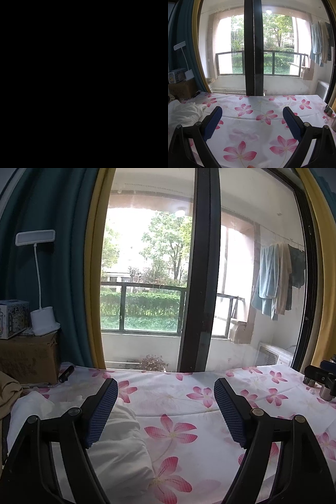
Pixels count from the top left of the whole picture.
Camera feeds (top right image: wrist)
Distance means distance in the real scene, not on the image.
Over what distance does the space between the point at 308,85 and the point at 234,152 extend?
86.89 inches

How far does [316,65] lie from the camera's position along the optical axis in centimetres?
148.9

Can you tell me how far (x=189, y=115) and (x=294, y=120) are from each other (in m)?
0.410

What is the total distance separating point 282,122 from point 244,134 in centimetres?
17.3

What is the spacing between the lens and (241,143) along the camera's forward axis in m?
0.223

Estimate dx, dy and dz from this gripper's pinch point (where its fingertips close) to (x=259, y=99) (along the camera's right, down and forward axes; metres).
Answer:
(0.045, 0.059, 0.379)

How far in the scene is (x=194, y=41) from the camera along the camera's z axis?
1.251 feet

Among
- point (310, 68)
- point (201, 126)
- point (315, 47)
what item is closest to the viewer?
point (201, 126)

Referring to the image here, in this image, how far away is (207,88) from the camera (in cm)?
56.7

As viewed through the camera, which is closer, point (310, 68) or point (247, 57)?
point (247, 57)

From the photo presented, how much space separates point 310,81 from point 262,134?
6.883 feet

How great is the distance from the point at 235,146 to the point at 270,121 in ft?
0.619

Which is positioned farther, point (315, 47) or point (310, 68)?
point (310, 68)

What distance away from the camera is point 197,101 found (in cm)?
46.2

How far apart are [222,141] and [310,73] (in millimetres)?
2147

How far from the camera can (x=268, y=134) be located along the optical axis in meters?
0.254

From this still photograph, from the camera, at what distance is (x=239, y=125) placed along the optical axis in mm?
308

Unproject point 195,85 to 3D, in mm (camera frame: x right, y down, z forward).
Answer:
(-499, 8, 576)

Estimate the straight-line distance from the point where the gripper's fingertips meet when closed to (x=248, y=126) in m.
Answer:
0.224

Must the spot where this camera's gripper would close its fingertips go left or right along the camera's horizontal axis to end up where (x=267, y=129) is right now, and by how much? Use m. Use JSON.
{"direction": "right", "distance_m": 0.059}

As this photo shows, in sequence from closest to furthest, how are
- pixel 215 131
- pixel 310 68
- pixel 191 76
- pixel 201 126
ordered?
pixel 201 126 < pixel 215 131 < pixel 191 76 < pixel 310 68

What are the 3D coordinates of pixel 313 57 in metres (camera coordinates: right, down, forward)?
(1.121, -0.491, 1.066)

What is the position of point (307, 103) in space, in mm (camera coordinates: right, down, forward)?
(342, 121, 394)

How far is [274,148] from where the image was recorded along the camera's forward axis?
0.629 feet

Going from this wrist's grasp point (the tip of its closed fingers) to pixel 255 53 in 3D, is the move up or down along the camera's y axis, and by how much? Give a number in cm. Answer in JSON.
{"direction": "up", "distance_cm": 24.0}

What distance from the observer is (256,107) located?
16.85 inches

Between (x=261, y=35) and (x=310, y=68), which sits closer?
(x=261, y=35)
